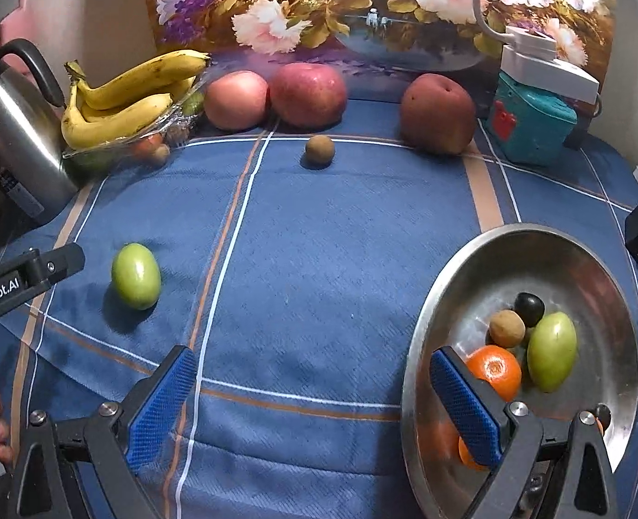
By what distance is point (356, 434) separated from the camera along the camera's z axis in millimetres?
142

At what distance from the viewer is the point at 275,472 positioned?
13.2 cm

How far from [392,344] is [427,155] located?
176 mm

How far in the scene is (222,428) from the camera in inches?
5.73

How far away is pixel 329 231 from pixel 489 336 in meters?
0.14

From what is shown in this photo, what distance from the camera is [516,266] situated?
6.88 inches

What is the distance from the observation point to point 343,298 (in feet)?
0.59

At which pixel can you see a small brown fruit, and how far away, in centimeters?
[320,150], 22.6 centimeters

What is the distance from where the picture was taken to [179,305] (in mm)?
186

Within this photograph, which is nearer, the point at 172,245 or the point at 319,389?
the point at 319,389

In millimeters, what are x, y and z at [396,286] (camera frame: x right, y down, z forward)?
(51, 18, 182)

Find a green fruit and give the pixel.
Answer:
(551, 350)

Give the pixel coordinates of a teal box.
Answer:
(530, 127)

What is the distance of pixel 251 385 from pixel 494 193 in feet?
0.81

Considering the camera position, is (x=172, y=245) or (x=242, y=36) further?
(x=242, y=36)

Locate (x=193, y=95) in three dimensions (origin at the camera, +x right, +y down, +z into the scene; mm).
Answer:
(-130, -173, 241)

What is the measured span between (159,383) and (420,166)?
245 mm

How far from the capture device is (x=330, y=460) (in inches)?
5.31

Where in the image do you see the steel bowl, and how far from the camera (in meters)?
(451,283), 0.152 meters

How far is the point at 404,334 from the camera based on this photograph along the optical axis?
167 mm

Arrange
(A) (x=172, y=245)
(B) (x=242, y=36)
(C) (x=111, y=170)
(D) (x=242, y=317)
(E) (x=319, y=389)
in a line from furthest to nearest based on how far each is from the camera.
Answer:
1. (C) (x=111, y=170)
2. (B) (x=242, y=36)
3. (A) (x=172, y=245)
4. (D) (x=242, y=317)
5. (E) (x=319, y=389)
